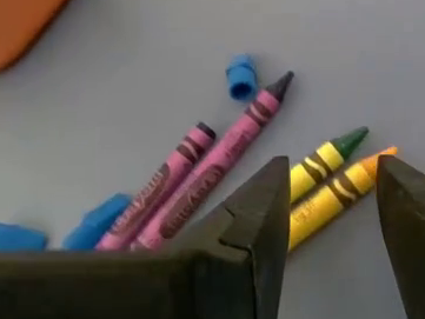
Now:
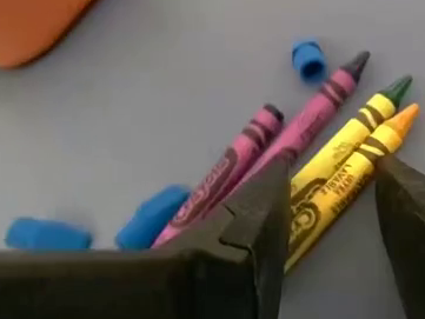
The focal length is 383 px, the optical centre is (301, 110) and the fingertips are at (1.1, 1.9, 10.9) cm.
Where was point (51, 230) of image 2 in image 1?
[11, 233]
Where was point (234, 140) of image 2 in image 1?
[169, 156]
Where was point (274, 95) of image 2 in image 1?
[209, 113]
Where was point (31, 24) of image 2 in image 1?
out of view
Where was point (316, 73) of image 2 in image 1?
[244, 95]
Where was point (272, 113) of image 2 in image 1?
[204, 131]
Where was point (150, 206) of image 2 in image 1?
[93, 215]
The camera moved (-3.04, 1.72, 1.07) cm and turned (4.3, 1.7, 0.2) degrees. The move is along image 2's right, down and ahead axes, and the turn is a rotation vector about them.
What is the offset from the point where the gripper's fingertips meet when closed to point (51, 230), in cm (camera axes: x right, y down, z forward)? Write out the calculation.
Match in image 1: (11, 233)
Lens distortion: small
With the camera's turn undone = (11, 233) rotated by (-4.3, -1.7, -0.2) degrees = (-15, 270)
Shift in x = -15 − 51 = -66 px
Pixels from centre = -15 − 301 = -316 px
Depth = (focal length × move right − pixels from centre × move ahead) ÷ shift = (383 × (-3.04) − (-316) × 1.07) ÷ (-66) = (-1164.32 − (-338.12)) ÷ (-66) = -826.2 ÷ (-66) = 12.5 cm
Right of the camera = (x − centre x) × depth ÷ focal length = (51 − 301) × 12.5 ÷ 383 = -8.2 cm
Down from the camera = (y − centre y) × depth ÷ focal length = (230 − 110) × 12.5 ÷ 383 = 3.9 cm
Offset = (right, down, depth) − fingertips = (-8.2, 3.9, 12.5) − (1.1, 1.9, 10.9) = (-9.3, 2.0, 1.6) cm
Between the fingers? no
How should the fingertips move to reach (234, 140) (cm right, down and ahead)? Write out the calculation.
Match in image 1: (169, 156)
Lens distortion: small
With the camera's turn undone = (169, 156) rotated by (-4.3, -1.7, -0.2) degrees = (155, 187)
Shift in x = 155 − 234 = -79 px
Pixels from centre = 155 − 301 = -146 px
Depth = (focal length × move right − pixels from centre × move ahead) ÷ shift = (383 × (-3.04) − (-146) × 1.07) ÷ (-79) = (-1164.32 − (-156.22)) ÷ (-79) = -1008.1 ÷ (-79) = 12.8 cm
Right of the camera = (x − centre x) × depth ÷ focal length = (234 − 301) × 12.8 ÷ 383 = -2.2 cm
Down from the camera = (y − centre y) × depth ÷ focal length = (140 − 110) × 12.8 ÷ 383 = 1.0 cm
Offset = (right, down, depth) − fingertips = (-2.2, 1.0, 12.8) − (1.1, 1.9, 10.9) = (-3.3, -0.9, 1.9) cm
Between the fingers? no
